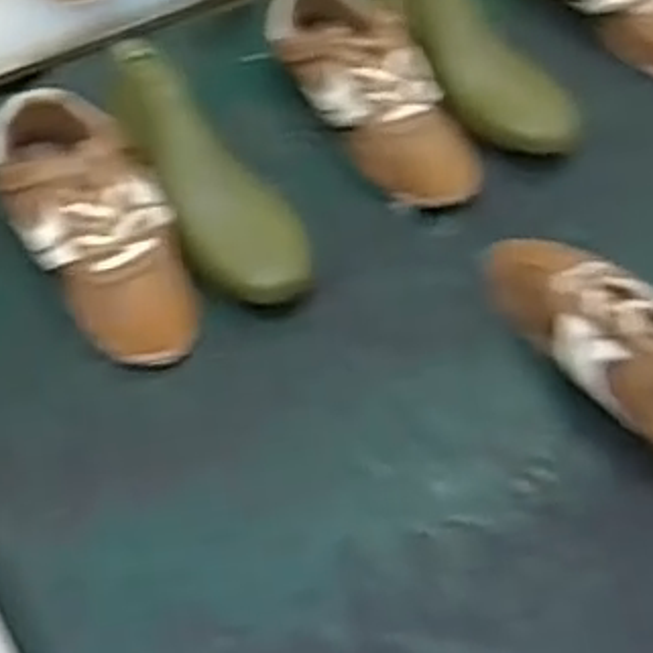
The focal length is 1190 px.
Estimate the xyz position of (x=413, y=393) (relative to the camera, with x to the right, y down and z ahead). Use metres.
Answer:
(0.056, 0.042, 0.770)

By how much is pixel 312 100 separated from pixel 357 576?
378mm

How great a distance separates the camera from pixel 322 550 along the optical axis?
2.266ft

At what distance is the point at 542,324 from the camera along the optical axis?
0.781 meters

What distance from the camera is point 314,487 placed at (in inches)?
28.28

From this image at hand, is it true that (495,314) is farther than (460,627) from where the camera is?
Yes

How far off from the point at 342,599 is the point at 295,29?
17.49 inches

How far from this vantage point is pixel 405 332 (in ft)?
2.613

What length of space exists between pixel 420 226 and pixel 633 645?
32.1 cm

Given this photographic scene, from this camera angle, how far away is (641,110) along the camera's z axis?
0.971 meters

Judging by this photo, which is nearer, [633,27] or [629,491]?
[629,491]

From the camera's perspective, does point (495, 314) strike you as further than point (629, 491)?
Yes

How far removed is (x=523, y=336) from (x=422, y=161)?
0.159m

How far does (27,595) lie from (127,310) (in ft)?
0.612

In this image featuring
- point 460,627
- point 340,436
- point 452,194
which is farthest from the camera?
point 452,194

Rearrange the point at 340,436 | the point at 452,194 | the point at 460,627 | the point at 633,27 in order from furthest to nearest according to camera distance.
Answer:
the point at 633,27 > the point at 452,194 > the point at 340,436 > the point at 460,627

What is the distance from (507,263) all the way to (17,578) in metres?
0.377

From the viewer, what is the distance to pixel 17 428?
29.57 inches

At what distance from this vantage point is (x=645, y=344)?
2.341ft

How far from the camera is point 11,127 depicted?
827 millimetres

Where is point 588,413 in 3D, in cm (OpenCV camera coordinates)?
(16.4, 5.4, 76.4)

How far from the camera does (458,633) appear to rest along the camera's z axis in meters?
0.670

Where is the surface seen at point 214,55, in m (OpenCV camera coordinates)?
(-0.094, -0.227, 0.980)
